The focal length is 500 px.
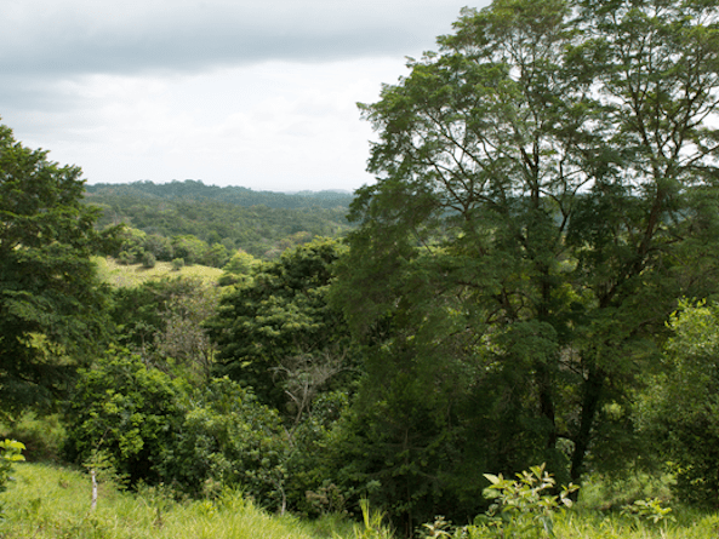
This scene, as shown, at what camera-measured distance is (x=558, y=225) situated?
1181 centimetres

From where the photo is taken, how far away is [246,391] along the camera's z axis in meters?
13.6

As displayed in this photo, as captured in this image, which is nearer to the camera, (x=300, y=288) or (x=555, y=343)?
(x=555, y=343)

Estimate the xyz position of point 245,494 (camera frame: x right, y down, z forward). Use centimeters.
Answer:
(-213, 420, 929)

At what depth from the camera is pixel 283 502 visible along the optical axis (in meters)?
9.16

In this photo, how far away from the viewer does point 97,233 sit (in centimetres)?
1580

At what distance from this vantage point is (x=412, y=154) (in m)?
11.7

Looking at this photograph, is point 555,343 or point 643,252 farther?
point 643,252

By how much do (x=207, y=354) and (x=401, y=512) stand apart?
1211cm

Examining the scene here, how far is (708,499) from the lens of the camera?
273 inches

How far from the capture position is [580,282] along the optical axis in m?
11.4

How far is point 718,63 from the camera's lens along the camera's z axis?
1065cm

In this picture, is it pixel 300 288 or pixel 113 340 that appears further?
pixel 300 288

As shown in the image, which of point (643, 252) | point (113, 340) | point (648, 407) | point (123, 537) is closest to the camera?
point (123, 537)

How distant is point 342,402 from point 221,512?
844 cm

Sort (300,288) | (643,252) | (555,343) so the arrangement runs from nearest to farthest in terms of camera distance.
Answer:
(555,343) < (643,252) < (300,288)

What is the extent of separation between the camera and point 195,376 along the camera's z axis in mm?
16682

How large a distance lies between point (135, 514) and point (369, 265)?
7.71m

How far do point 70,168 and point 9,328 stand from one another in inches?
209

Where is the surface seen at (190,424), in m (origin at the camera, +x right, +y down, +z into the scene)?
(-3.65, 3.36, 10.72)

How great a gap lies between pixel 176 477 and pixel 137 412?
197 cm

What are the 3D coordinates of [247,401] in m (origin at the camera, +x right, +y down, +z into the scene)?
(-2.76, 3.25, 12.28)

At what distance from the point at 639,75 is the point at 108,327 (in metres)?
16.2
